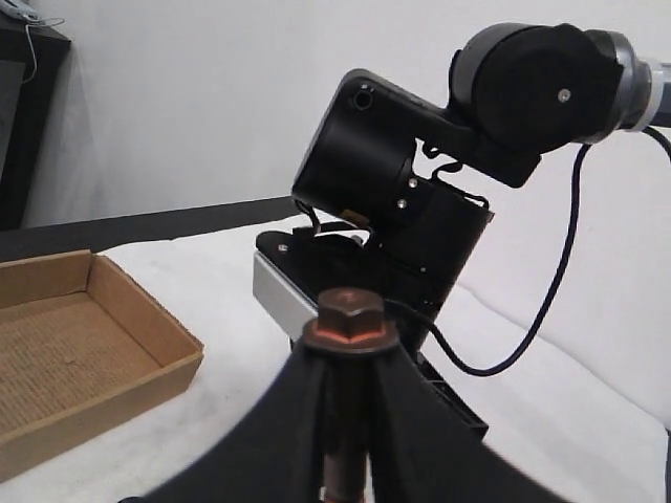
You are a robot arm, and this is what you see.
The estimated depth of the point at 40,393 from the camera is 364 mm.
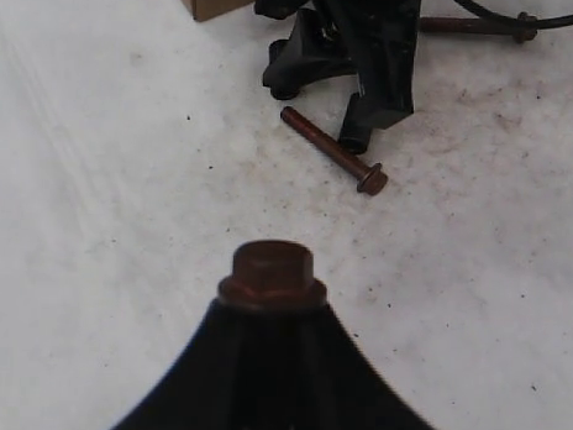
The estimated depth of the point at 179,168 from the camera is 340 mm.
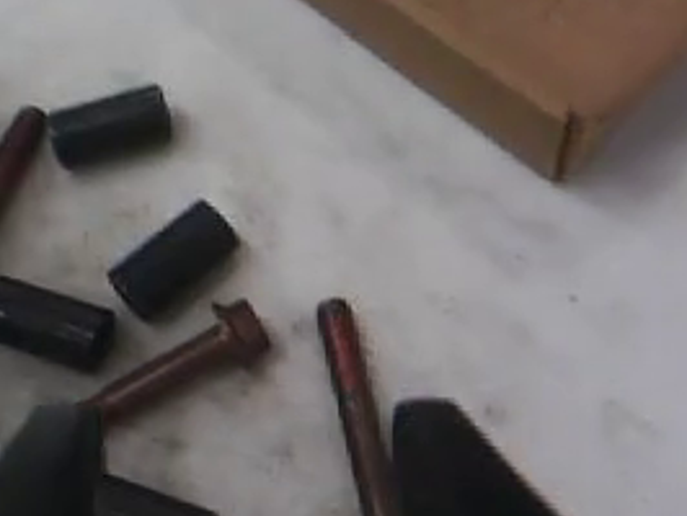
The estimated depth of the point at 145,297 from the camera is 339 mm.
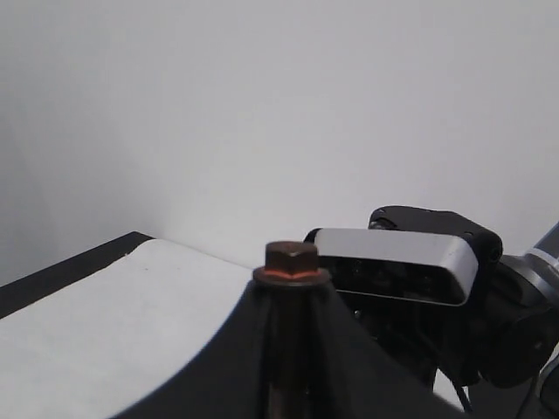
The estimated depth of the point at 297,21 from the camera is 655 mm.
